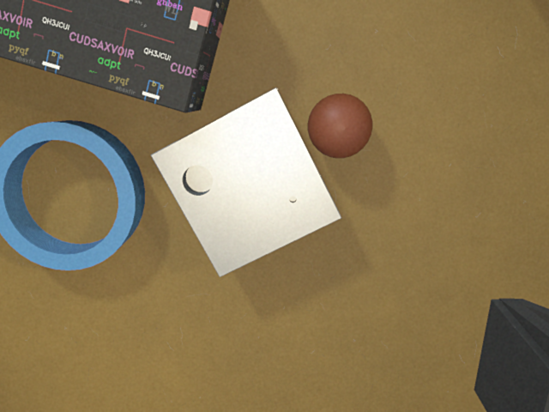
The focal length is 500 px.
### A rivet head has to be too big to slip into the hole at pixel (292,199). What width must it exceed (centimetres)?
around 0.4 cm

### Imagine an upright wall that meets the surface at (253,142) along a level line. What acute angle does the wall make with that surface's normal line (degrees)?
around 0 degrees

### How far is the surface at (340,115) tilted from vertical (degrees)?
around 67 degrees

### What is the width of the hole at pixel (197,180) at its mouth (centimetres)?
around 1.9 cm

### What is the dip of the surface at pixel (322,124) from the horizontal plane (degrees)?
around 38 degrees

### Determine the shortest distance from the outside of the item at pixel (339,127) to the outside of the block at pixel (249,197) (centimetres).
around 0.4 cm

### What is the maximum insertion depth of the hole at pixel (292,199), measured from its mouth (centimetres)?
around 0.4 cm

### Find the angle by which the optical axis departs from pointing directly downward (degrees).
around 13 degrees

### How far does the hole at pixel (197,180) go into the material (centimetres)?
around 1.2 cm

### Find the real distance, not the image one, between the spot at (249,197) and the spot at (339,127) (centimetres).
around 6.8 cm

